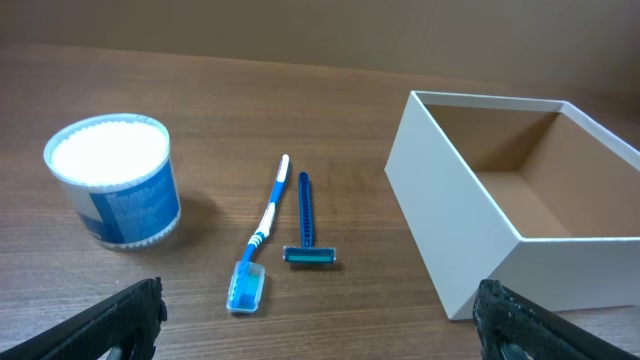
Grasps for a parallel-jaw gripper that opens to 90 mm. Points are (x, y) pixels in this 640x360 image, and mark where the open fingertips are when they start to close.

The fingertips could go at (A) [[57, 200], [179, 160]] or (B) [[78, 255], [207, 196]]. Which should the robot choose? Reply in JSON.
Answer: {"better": "A", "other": "slips"}

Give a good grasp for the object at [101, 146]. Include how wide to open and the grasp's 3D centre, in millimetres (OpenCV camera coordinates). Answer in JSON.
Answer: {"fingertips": [[55, 196], [181, 162]], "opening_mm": 90, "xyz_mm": [-157, -2, 257]}

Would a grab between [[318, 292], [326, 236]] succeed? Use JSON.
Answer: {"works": true}

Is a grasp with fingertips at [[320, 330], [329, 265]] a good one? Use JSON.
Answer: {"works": false, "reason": "finger_hits_object"}

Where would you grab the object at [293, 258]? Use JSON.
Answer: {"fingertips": [[307, 276], [308, 245]]}

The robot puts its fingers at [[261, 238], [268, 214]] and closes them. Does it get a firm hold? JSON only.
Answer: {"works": false, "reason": "too_narrow"}

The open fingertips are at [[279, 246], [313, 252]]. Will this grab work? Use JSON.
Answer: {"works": false, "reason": "misses"}

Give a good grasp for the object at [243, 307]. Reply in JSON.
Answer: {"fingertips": [[252, 218], [283, 223]]}

